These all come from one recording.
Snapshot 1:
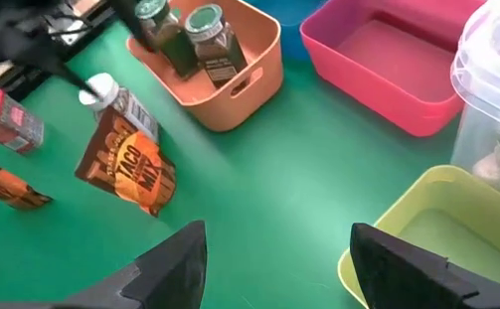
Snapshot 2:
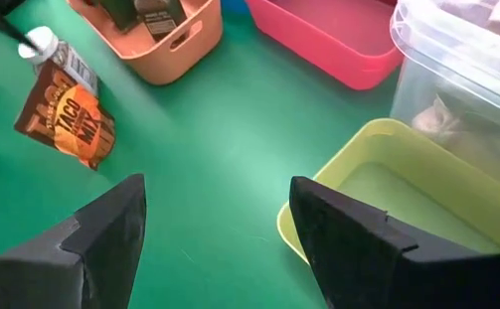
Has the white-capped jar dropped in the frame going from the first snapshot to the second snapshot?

no

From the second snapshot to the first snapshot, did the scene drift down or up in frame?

down

